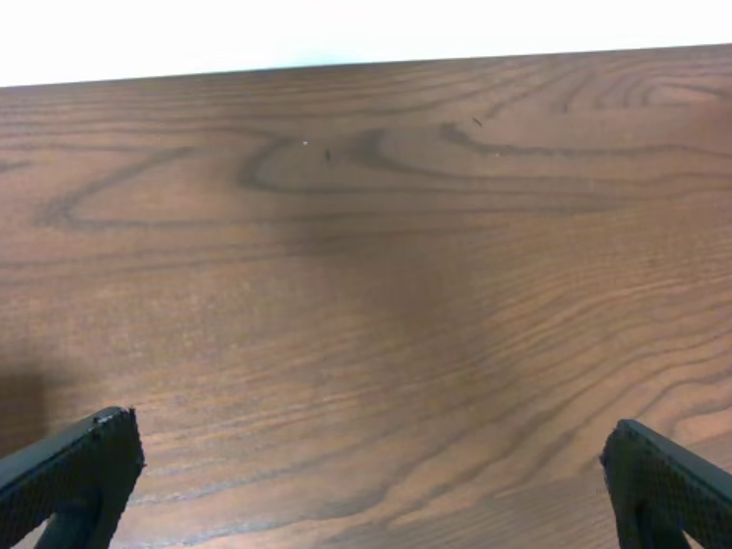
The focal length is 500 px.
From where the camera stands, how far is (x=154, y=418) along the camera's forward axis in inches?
12.39

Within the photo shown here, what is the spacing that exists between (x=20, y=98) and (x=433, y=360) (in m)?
0.356

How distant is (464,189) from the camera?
400 mm

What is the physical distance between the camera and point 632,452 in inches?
3.41

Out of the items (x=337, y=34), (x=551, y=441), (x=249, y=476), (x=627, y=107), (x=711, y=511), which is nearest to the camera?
(x=711, y=511)

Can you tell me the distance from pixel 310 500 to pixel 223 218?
0.202m

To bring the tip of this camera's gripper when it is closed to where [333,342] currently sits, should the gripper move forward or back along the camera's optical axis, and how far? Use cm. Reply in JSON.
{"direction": "forward", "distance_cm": 25.2}

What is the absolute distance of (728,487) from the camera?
6.8 cm

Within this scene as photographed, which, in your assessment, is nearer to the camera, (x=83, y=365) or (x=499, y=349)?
(x=83, y=365)

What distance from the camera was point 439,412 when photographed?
346 millimetres

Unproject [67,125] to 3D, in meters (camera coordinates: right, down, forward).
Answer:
(-0.217, -0.108, 0.358)

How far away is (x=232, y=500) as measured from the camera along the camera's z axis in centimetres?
30.9

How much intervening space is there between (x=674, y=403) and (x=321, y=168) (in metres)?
0.328

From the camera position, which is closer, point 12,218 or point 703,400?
point 12,218

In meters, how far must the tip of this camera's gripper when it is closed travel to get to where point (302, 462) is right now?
0.247

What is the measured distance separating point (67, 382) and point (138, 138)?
17.8 centimetres

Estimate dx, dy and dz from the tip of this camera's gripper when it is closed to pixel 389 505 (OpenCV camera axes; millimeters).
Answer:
(15, 117, 228)

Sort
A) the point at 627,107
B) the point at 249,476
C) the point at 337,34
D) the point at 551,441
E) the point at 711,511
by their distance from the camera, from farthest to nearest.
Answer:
1. the point at 627,107
2. the point at 337,34
3. the point at 551,441
4. the point at 249,476
5. the point at 711,511

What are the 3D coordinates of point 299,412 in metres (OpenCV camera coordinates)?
(-0.044, 0.092, 0.330)

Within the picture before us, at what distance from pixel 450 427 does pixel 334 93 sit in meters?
0.275

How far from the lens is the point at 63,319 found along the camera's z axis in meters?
0.321

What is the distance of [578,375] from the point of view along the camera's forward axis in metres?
0.371

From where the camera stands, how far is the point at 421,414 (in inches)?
13.53

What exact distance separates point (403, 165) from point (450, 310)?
12.2 centimetres

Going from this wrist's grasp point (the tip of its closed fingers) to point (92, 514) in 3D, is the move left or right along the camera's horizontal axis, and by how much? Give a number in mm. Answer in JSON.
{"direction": "left", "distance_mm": 46}

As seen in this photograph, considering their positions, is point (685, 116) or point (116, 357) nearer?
point (116, 357)

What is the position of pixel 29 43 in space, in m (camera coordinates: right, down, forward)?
(-0.223, -0.153, 0.325)
